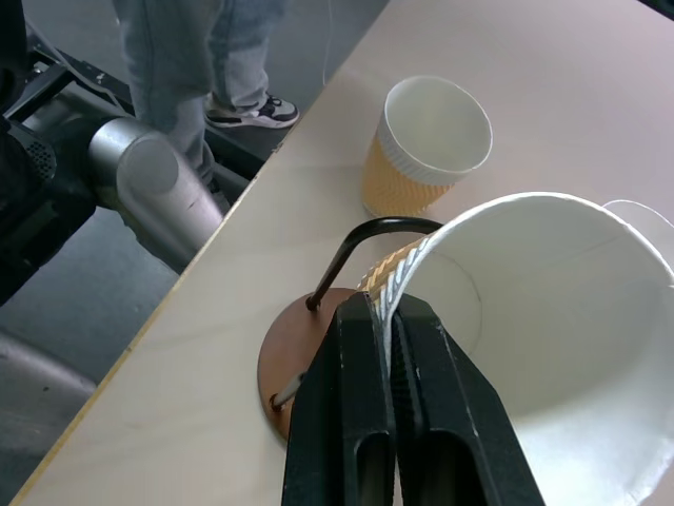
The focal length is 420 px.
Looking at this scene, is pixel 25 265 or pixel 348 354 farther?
pixel 25 265

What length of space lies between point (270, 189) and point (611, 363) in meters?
0.24

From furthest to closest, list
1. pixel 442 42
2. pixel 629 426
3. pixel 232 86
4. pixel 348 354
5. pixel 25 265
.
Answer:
pixel 232 86, pixel 442 42, pixel 25 265, pixel 629 426, pixel 348 354

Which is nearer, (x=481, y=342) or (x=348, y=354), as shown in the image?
(x=348, y=354)

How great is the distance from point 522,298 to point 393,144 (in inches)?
5.47

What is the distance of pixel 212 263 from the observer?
26.8cm

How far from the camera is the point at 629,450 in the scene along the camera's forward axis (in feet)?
0.32

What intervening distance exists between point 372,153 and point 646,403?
20.7 cm

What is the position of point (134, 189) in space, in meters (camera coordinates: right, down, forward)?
(-0.192, -0.063, 0.399)

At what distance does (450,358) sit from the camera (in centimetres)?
6.8

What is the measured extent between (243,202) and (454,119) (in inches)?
6.17

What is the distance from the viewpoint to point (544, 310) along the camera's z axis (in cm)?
12.1

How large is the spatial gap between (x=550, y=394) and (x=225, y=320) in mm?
190

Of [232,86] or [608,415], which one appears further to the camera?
[232,86]

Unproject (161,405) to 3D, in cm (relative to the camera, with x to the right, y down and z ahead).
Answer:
(-9.6, 8.5, 23.2)

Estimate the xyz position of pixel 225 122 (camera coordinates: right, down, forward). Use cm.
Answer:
(-30.3, -37.5, 117.6)

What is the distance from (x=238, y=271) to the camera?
270 millimetres

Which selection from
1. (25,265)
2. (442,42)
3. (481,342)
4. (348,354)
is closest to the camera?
(348,354)

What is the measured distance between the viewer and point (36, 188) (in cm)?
32.1

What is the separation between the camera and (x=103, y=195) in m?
0.40

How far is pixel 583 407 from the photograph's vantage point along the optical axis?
107 mm

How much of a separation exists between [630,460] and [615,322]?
3.2cm

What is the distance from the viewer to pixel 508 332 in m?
0.14
